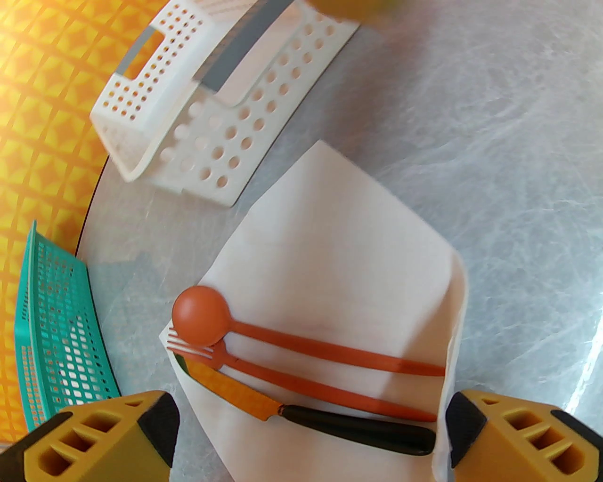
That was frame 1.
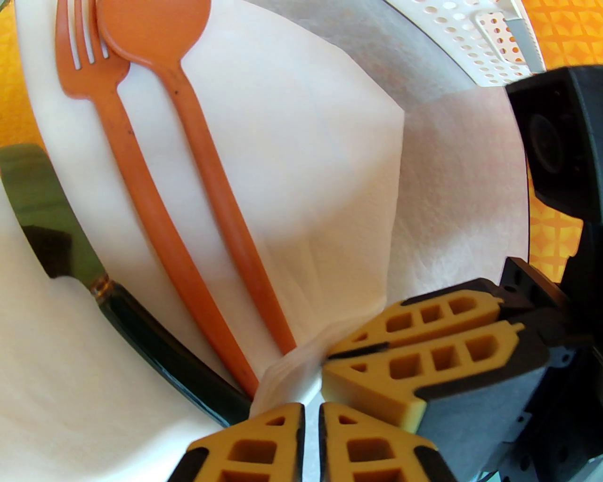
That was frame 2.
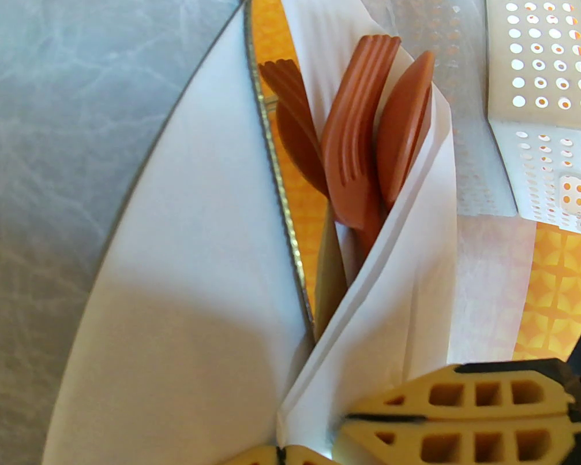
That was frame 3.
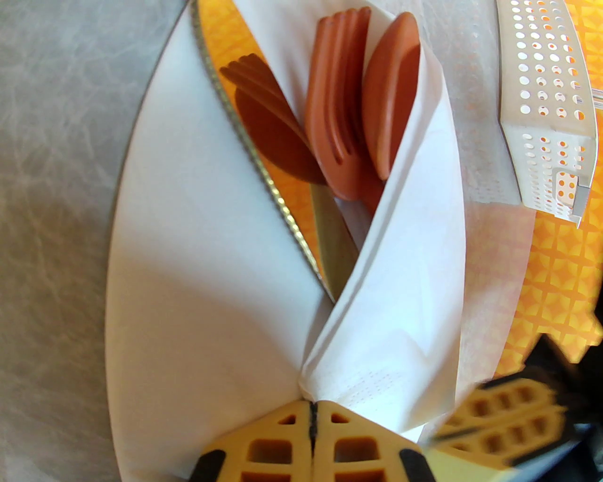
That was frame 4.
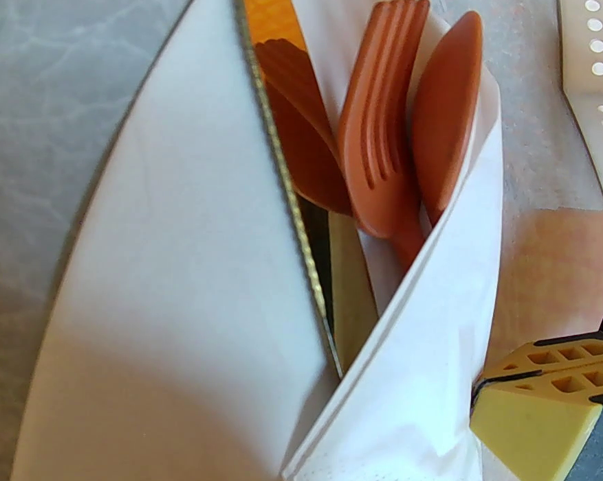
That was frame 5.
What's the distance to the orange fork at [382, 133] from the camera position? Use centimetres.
8.4
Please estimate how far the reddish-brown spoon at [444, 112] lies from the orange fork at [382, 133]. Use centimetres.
1.3
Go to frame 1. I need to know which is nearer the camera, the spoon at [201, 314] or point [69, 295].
spoon at [201, 314]
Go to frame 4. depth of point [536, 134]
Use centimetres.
16.8
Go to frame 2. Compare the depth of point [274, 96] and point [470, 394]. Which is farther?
point [274, 96]
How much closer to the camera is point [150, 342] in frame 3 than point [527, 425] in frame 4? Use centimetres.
2.3
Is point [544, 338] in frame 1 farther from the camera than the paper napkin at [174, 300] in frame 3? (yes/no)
Yes
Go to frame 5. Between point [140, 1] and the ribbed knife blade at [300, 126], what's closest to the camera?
point [140, 1]
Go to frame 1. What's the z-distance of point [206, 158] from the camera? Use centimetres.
17.1
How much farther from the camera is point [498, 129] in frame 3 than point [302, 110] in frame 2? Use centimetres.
9.6
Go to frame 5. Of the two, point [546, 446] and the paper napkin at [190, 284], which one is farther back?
point [546, 446]
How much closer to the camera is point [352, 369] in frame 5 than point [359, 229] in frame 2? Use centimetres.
5.3
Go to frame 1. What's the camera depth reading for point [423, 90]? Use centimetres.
16.0
